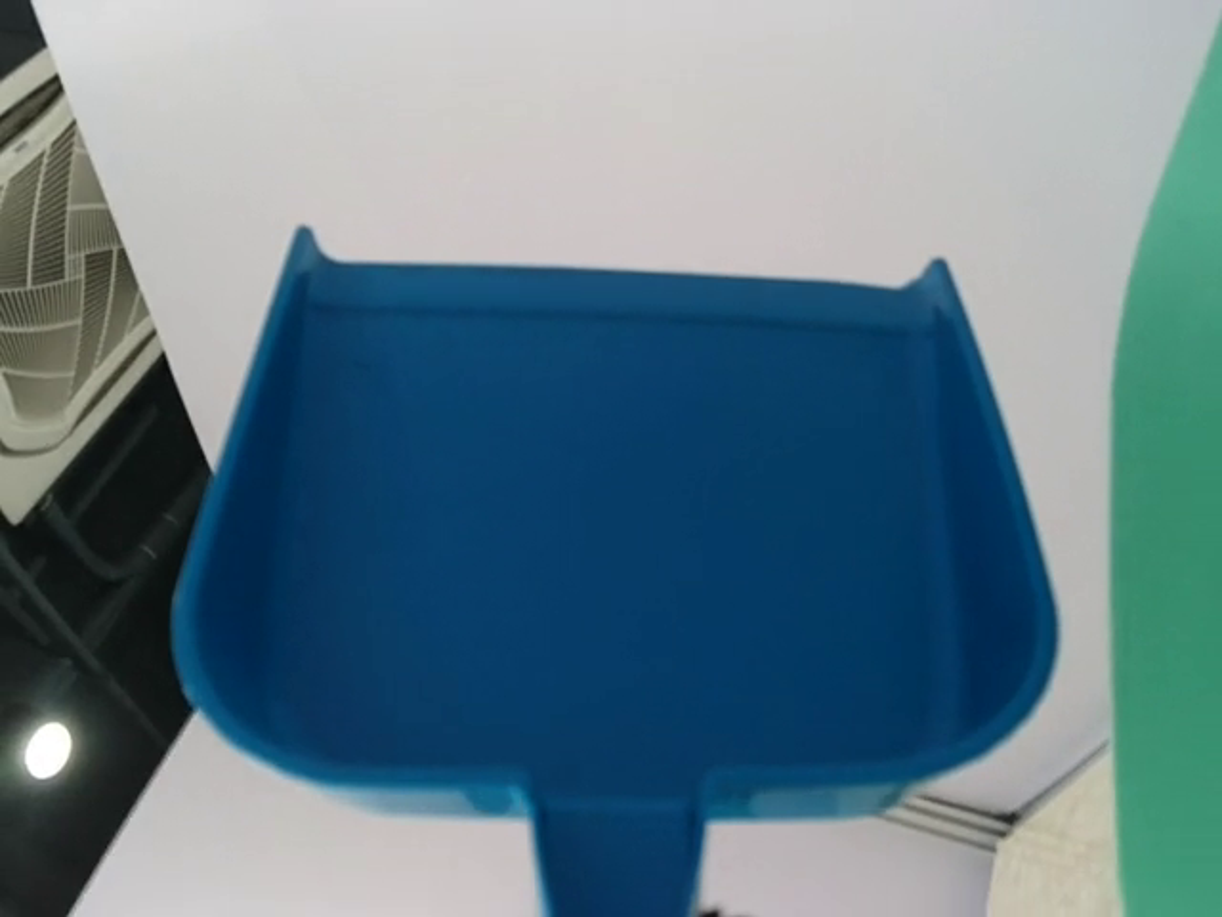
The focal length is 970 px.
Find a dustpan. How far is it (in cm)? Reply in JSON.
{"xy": [617, 558], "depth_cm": 15.1}
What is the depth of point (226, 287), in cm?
79.0
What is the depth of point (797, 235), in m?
0.549
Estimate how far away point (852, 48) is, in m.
0.449
